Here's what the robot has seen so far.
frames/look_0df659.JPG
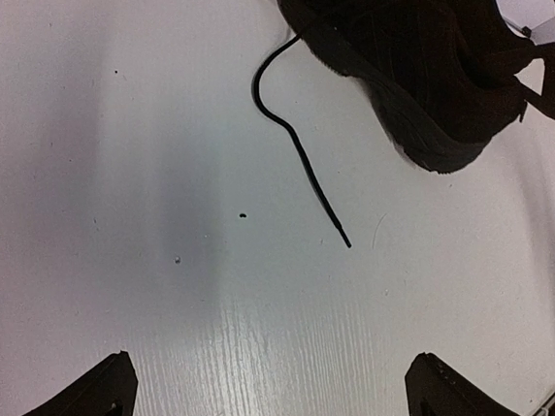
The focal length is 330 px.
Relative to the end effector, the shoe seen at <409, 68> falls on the right.
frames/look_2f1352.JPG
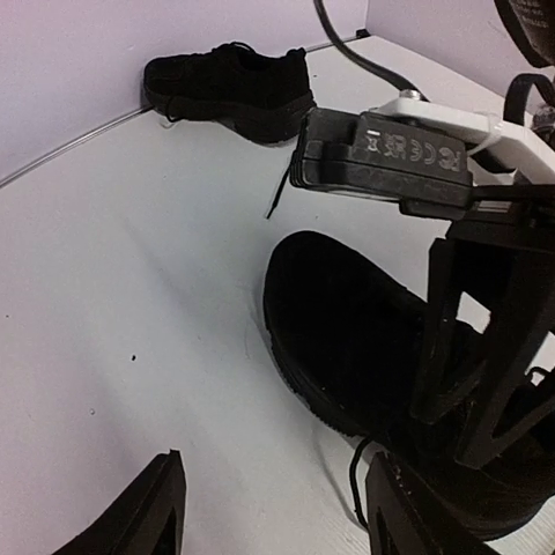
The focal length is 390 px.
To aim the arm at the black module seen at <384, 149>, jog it 1 in right and 3 in up.
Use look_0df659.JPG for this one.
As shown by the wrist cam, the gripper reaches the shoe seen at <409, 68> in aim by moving up.
